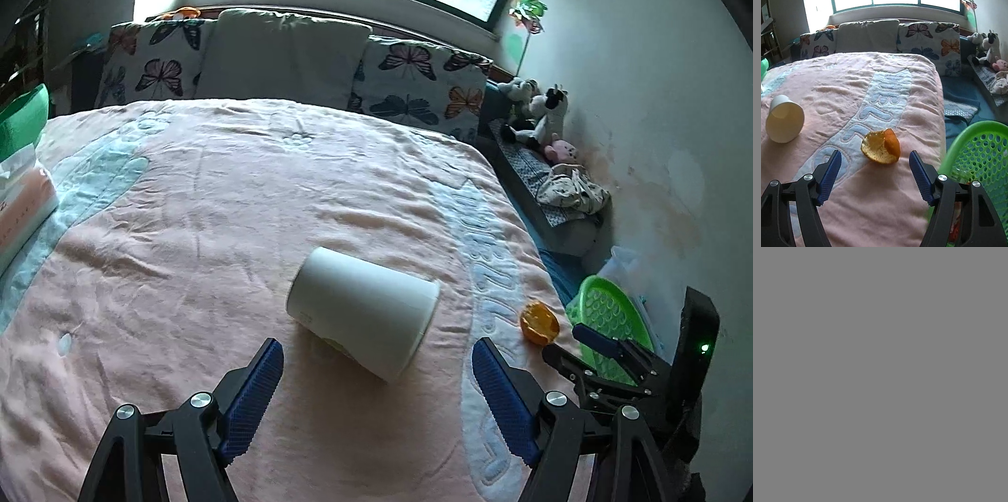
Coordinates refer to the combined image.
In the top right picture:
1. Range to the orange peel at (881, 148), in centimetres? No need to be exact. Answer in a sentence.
From the lens, the orange peel at (881, 148) is about 14 centimetres away.
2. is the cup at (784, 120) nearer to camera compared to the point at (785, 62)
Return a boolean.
True
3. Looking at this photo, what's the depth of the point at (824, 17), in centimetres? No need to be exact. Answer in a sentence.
From the lens, the point at (824, 17) is about 120 centimetres away.
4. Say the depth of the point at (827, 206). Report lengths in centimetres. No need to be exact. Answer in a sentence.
The camera is separated from the point at (827, 206) by 11 centimetres.
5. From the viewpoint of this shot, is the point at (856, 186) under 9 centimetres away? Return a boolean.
False
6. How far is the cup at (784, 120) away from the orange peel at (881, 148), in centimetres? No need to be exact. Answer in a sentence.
The vector from the cup at (784, 120) to the orange peel at (881, 148) has a length of 16 centimetres.
